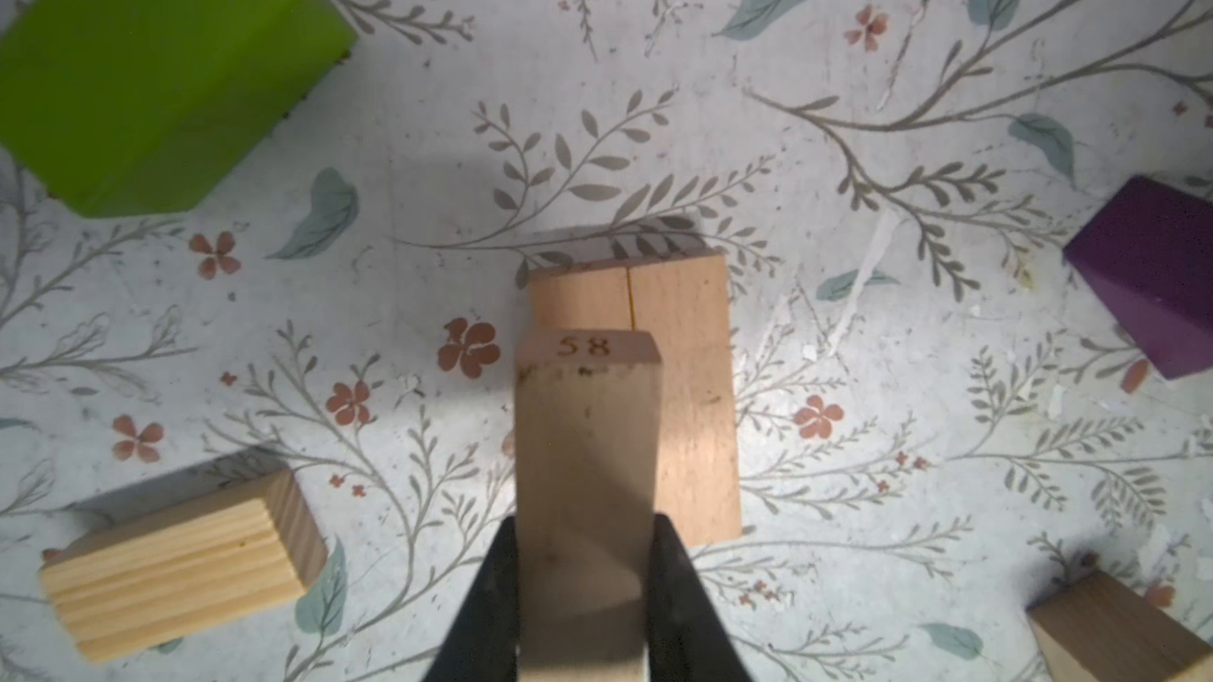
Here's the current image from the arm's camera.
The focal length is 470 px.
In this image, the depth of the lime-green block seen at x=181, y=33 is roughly 8.7 cm.
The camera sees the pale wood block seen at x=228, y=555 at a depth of 12.1 cm.
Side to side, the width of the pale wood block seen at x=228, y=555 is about 3.1 cm.
